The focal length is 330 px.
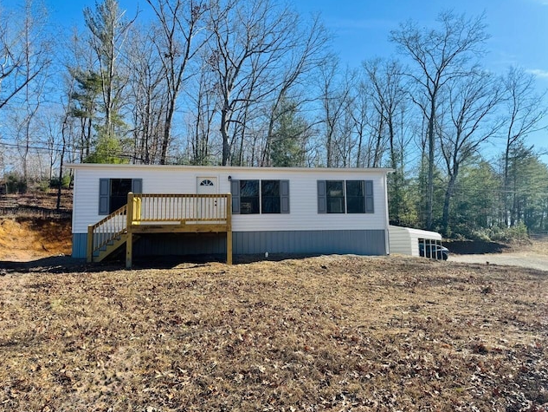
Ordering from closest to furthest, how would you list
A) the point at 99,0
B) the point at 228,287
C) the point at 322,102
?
the point at 228,287, the point at 99,0, the point at 322,102

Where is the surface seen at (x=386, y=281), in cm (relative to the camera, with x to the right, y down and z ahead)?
(253, 169, 746)

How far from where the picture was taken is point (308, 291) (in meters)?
6.41

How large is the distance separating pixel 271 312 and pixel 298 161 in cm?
1765

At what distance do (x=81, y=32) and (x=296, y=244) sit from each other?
18.6m

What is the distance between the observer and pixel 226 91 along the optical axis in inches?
751

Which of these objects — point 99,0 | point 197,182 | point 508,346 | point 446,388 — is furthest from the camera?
point 99,0

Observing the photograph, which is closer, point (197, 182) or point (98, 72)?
point (197, 182)

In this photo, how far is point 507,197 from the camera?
27.3 meters

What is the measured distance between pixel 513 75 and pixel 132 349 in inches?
1262

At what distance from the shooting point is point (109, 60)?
1904 centimetres

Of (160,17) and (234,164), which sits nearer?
(160,17)

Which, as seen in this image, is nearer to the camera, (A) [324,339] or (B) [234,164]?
(A) [324,339]

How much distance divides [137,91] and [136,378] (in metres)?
21.9

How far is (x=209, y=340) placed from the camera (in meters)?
3.83

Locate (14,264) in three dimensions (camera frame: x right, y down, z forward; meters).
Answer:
(-7.00, 1.58, 8.90)

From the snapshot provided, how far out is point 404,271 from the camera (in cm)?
868

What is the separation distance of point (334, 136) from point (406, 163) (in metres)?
5.92

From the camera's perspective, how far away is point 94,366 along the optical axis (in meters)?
3.16

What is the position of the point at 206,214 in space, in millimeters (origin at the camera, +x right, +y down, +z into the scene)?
(-2026, 257, 9912)

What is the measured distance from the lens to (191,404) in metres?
2.58

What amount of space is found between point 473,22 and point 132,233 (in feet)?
83.2

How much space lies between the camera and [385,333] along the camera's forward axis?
13.4ft
